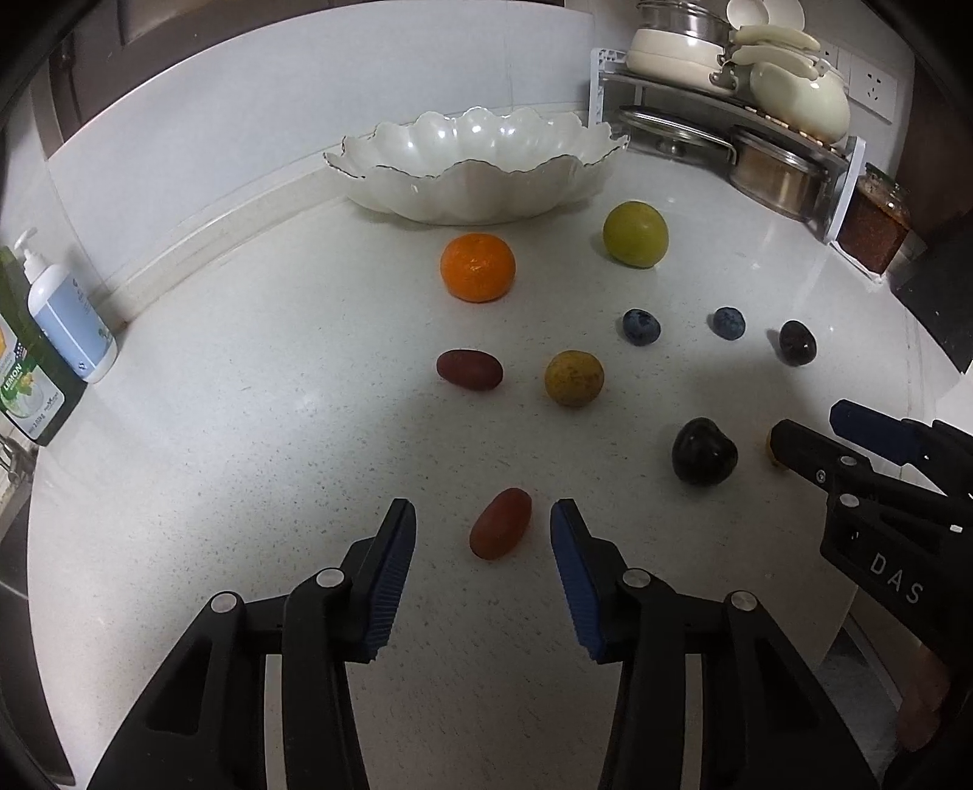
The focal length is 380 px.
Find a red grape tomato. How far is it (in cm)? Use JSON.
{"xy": [500, 523], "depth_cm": 13.0}
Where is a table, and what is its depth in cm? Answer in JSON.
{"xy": [274, 365], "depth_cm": 20.6}
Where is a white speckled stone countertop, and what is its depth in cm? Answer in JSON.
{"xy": [243, 341], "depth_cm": 22.4}
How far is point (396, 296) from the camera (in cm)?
23.3
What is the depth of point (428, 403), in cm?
18.0
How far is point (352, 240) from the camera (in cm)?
28.9
